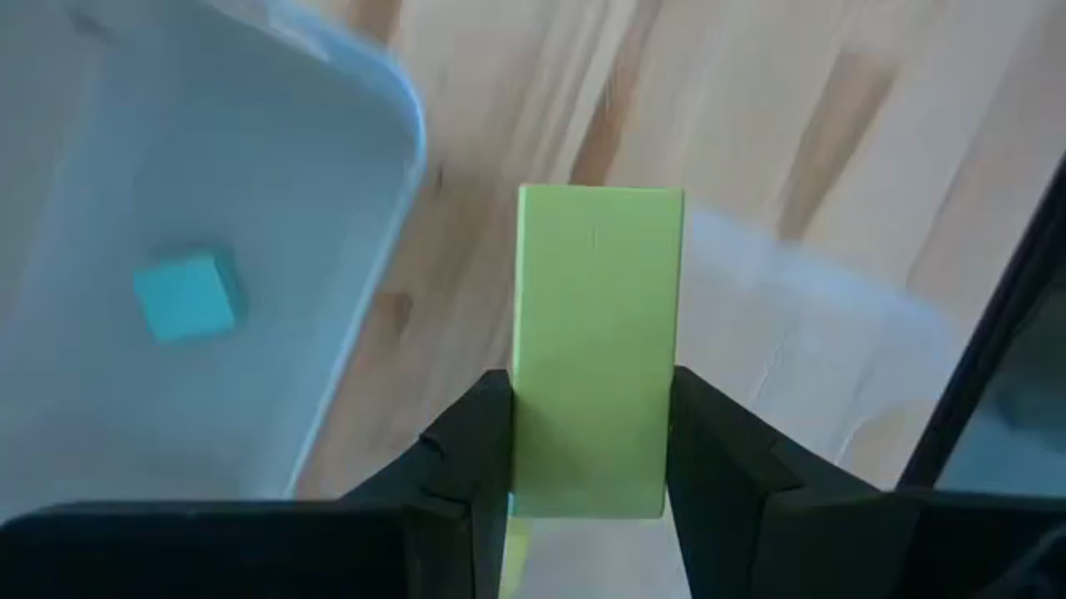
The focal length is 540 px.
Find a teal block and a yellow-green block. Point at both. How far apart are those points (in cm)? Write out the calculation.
Teal block: pixel (187, 290), depth ≈ 20.1 cm
Yellow-green block: pixel (597, 232), depth ≈ 9.5 cm
Gap in the image plane ≈ 14.2 cm
Depth gap = 20.1 − 9.5 = 10.6 cm
Total distance = √(gap in the image plane² + depth gap²) = √(14.2² + 10.6²) = 17.7 cm
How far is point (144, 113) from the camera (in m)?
0.20
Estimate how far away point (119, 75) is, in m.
0.20
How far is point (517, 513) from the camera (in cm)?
9.8
